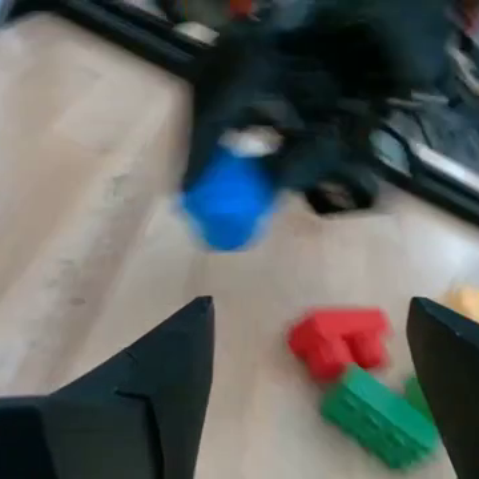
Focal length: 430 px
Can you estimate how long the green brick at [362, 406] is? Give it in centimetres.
6.2 cm
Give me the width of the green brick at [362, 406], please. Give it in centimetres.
3.5 cm
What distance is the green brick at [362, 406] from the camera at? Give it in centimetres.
23.9 cm
